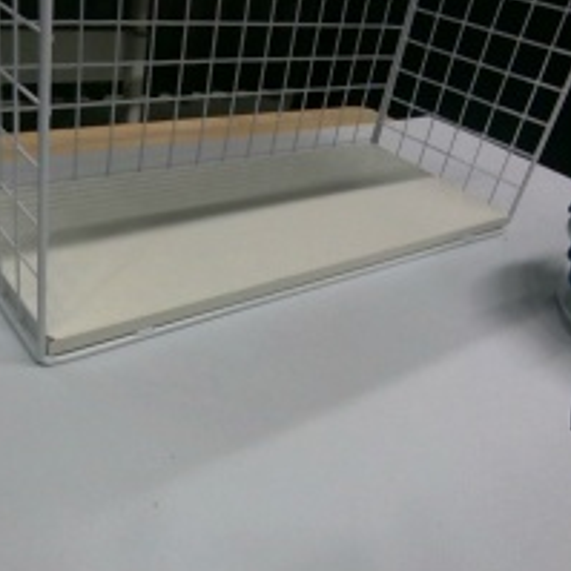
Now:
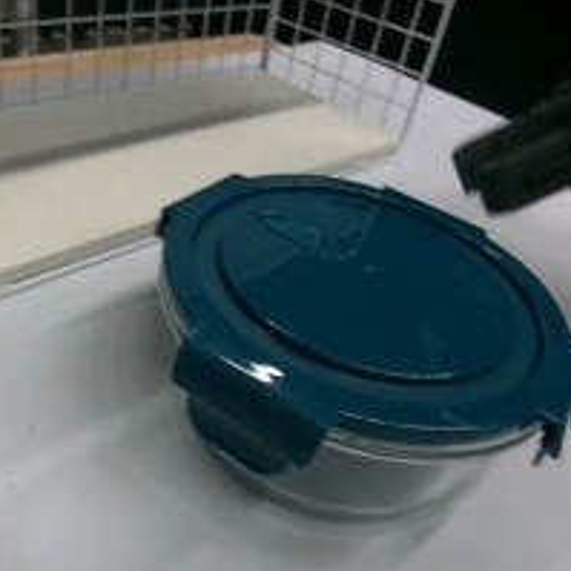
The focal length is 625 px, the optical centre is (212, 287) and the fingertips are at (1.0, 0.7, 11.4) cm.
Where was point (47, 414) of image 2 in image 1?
[185, 444]
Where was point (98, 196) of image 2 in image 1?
[228, 254]
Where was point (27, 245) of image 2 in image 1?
[167, 294]
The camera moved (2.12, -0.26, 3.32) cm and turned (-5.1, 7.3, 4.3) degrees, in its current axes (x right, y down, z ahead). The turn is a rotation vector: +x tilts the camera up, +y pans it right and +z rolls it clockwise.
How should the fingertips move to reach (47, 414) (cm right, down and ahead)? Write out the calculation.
In image 1: (185, 444)
Lens distortion: small
Corrected for the turn = (185, 444) rotated by (5.1, -7.3, -4.3) degrees = (115, 392)
Shift in x = 115 - 47 = 68 px
Pixels from centre = 115 - 212 = -97 px
Depth = (focal length * move right - pixels from centre * move ahead) / shift = (625 * 2.12 - (-97) * 3.32) / 68 = (1325 - (-322.04)) / 68 = 1647.04 / 68 = 24.2 cm
Right of the camera = (x - centre x) * depth / focal length = (47 - 212) * 24.2 / 625 = -6.4 cm
Down from the camera = (y - centre y) * depth / focal length = (414 - 287) * 24.2 / 625 = 4.9 cm
From the fingertips = (right, down, depth) - fingertips = (-6.4, 4.9, 24.2) - (1.0, 0.7, 11.4) = (-7.4, 4.2, 12.8) cm
Between the fingers? no
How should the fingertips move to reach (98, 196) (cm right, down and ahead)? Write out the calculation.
In image 1: (228, 254)
Lens distortion: small
Corrected for the turn = (228, 254) rotated by (5.1, -7.3, -4.3) degrees = (143, 199)
Shift in x = 143 - 98 = 45 px
Pixels from centre = 143 - 212 = -69 px
Depth = (focal length * move right - pixels from centre * move ahead) / shift = (625 * 2.12 - (-69) * 3.32) / 45 = (1325 - (-229.08)) / 45 = 1554.08 / 45 = 34.5 cm
Right of the camera = (x - centre x) * depth / focal length = (98 - 212) * 34.5 / 625 = -6.3 cm
Down from the camera = (y - centre y) * depth / focal length = (196 - 287) * 34.5 / 625 = -5.0 cm
From the fingertips = (right, down, depth) - fingertips = (-6.3, -5.0, 34.5) - (1.0, 0.7, 11.4) = (-7.3, -5.7, 23.1) cm
Between the fingers? no
